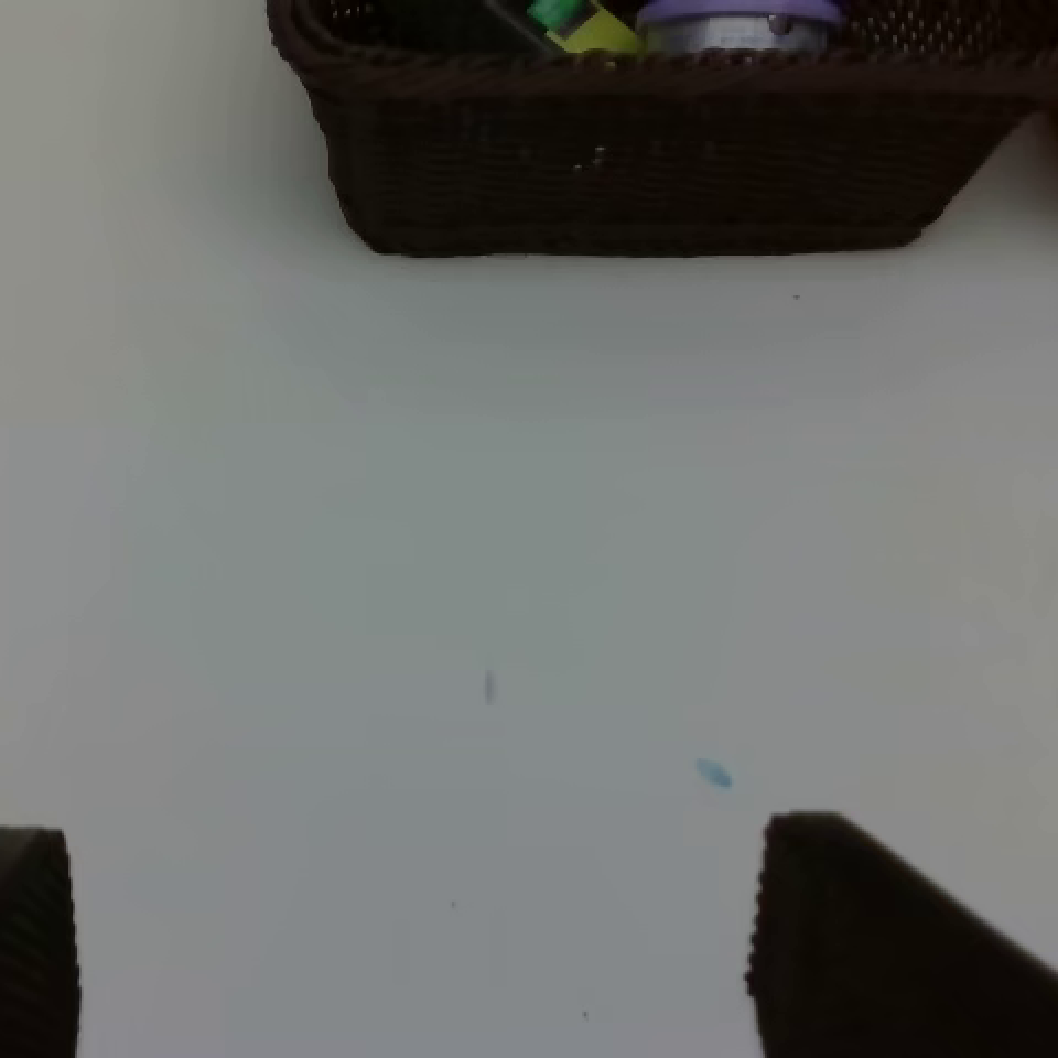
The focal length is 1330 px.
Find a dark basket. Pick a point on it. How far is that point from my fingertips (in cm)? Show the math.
Where the fingertips would meet: at (413, 863), depth ≈ 12.4 cm
Dark basket: at (653, 155), depth ≈ 49.3 cm
Forward = object depth - fingertip depth = 49.3 - 12.4 = 36.9 cm
Right of the fingertips ≈ 9.8 cm
Down from the fingertips ≈ -17.0 cm
Straight-line distance = √(forward² + right² + down²) = √(36.9² + 9.8² + (-17.0)²) = 41.8 cm
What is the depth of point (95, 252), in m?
0.541
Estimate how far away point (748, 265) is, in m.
0.559
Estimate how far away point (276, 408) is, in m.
0.494
